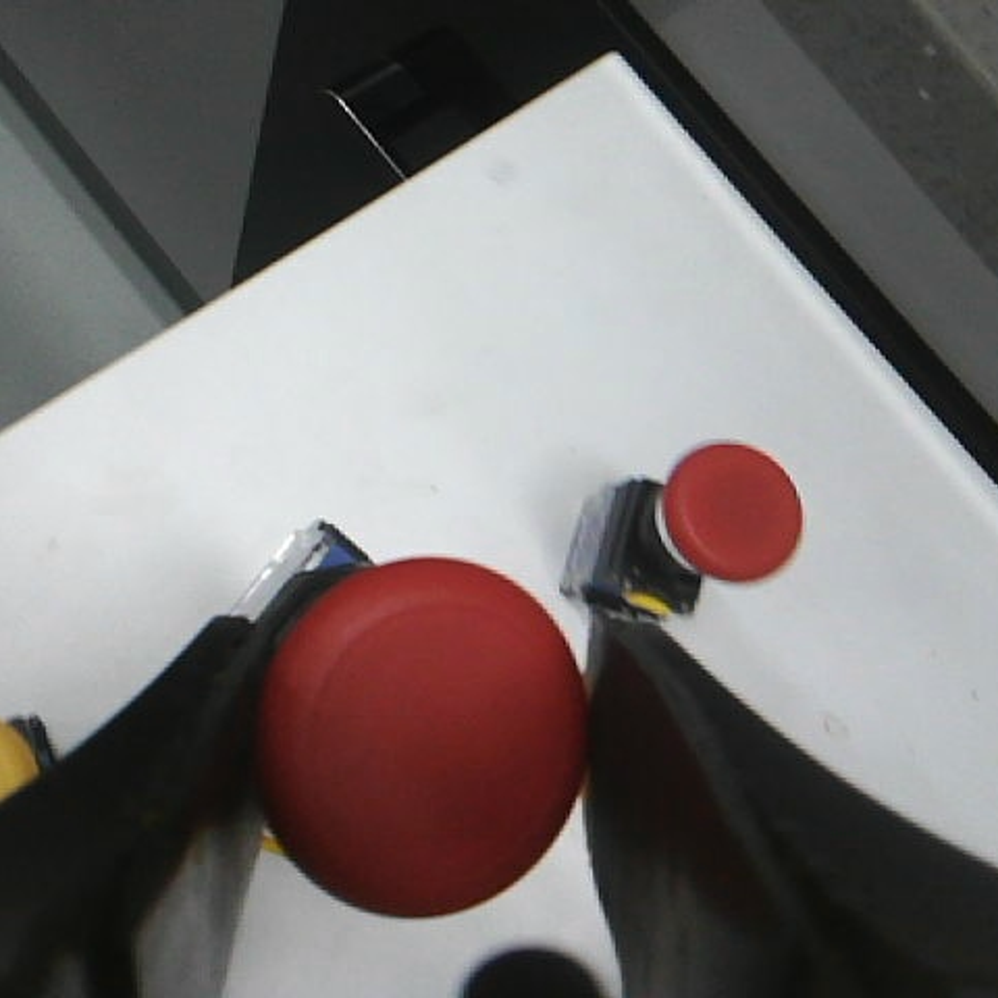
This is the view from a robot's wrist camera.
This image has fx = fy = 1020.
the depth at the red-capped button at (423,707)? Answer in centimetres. 11.0
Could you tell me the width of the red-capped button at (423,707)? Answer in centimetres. 3.7
